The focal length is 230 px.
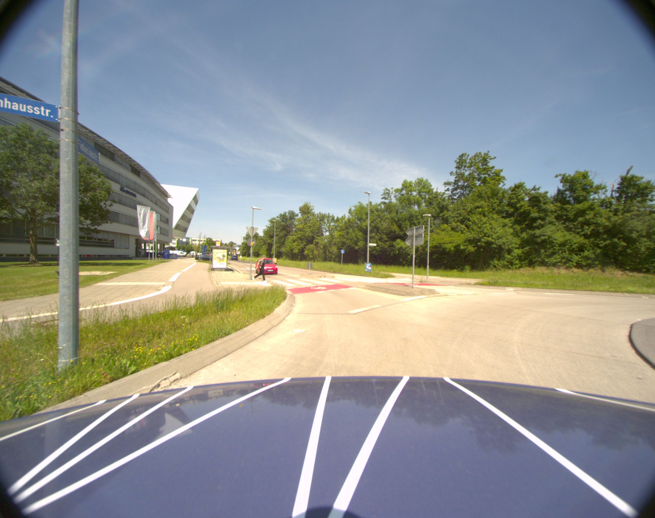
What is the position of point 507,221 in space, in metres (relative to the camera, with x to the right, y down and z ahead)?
(19.52, -4.37, 25.12)

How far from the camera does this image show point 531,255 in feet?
74.2

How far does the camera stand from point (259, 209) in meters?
16.1

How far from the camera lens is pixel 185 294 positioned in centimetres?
961

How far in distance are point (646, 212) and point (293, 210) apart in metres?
70.7

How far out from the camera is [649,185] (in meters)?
19.4

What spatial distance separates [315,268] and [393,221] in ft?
43.0

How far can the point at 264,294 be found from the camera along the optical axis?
816cm

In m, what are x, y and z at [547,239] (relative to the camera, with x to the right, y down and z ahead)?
(20.32, -2.05, 21.37)

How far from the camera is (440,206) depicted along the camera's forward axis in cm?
3184

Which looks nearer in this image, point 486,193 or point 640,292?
point 640,292

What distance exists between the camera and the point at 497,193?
87.4 ft

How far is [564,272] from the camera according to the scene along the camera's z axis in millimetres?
21026

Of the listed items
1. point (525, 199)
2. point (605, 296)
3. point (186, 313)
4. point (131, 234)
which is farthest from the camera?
point (131, 234)

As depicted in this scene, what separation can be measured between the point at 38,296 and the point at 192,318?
22.8ft

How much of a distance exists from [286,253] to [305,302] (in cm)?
6863

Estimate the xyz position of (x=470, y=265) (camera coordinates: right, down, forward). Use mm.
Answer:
(15799, 429, 25618)

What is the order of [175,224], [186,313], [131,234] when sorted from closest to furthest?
[186,313], [131,234], [175,224]

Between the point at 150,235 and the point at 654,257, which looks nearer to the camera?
the point at 654,257

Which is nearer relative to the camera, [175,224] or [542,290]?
[542,290]

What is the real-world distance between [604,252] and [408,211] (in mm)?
18688

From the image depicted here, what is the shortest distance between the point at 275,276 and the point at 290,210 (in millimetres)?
60293

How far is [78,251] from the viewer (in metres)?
31.9
